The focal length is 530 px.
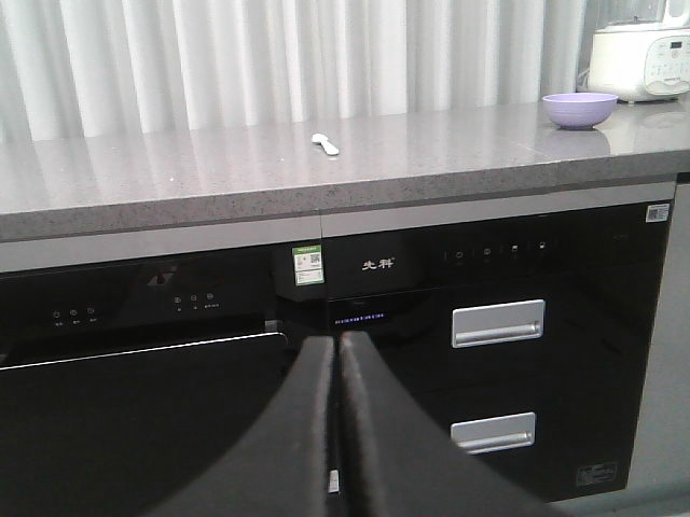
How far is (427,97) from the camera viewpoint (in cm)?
143.3

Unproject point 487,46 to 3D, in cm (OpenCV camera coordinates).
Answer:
(40.0, -48.7, 138.3)

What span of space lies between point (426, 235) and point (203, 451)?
1.743 feet

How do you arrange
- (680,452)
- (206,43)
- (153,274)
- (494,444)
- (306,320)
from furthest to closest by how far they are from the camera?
(206,43) > (680,452) > (494,444) > (306,320) > (153,274)

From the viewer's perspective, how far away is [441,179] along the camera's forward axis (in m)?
0.806

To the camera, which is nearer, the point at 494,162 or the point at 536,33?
the point at 494,162

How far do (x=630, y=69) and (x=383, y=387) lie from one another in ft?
4.660

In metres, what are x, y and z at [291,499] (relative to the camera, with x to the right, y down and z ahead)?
(-0.005, 0.030, 0.062)

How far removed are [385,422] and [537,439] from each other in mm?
1096

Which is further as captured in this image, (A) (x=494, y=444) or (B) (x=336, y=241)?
(A) (x=494, y=444)

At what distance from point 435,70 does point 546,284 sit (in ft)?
2.338

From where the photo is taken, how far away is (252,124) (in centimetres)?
137.5

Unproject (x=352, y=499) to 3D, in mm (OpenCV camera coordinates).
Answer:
(4, 49, 100)

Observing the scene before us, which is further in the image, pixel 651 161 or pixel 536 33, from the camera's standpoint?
pixel 536 33

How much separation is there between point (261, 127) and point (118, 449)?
0.780 metres

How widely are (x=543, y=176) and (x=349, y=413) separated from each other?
803 mm

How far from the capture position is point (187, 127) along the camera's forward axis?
137.7 cm

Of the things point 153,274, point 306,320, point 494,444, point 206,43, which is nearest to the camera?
point 153,274

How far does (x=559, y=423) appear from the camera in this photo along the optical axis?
103.1 cm

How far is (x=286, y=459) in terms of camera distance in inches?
2.82

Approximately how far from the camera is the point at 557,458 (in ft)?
3.491

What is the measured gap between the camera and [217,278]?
82.7cm

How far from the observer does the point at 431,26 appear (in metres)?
1.361
